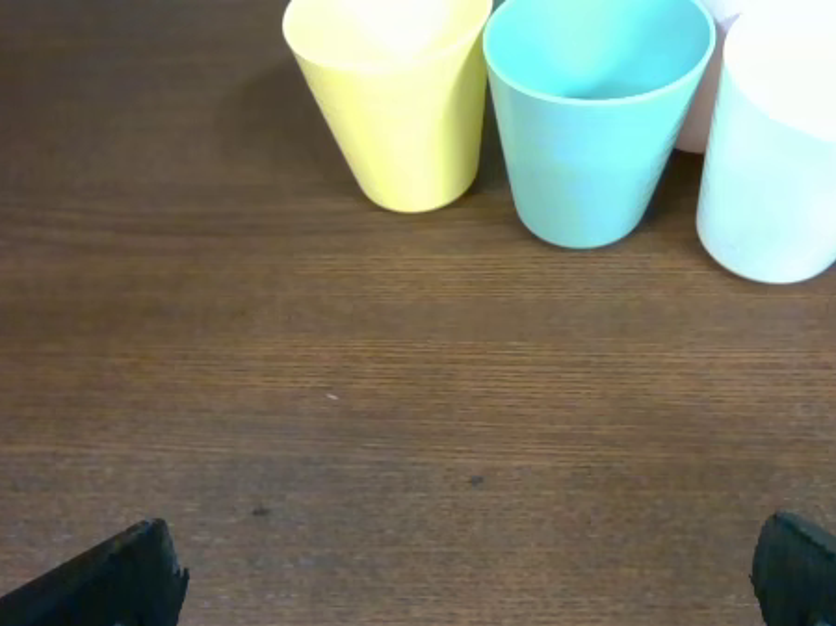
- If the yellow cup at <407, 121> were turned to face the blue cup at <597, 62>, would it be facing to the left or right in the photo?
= right
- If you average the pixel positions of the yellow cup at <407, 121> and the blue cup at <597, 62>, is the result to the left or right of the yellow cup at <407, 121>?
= right
